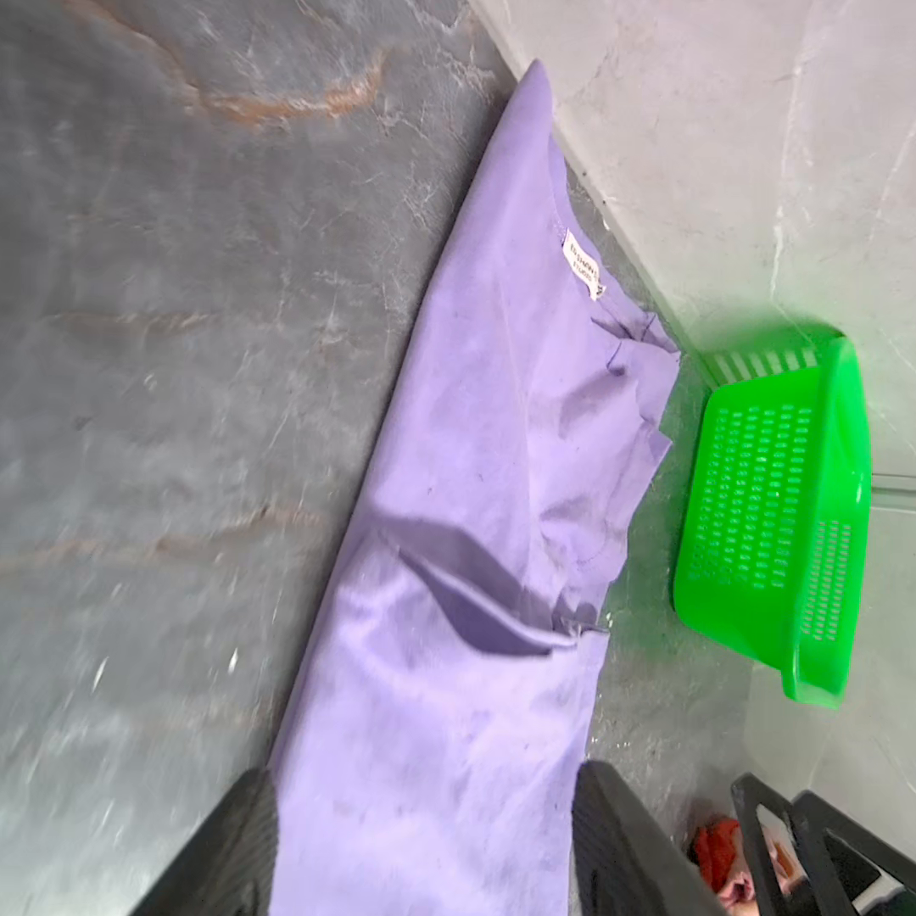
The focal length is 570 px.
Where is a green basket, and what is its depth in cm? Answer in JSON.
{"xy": [776, 528], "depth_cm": 41.3}
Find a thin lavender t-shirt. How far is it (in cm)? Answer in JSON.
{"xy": [431, 747], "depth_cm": 24.6}
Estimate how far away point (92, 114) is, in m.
0.144
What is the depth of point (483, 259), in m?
0.241
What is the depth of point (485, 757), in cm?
27.6
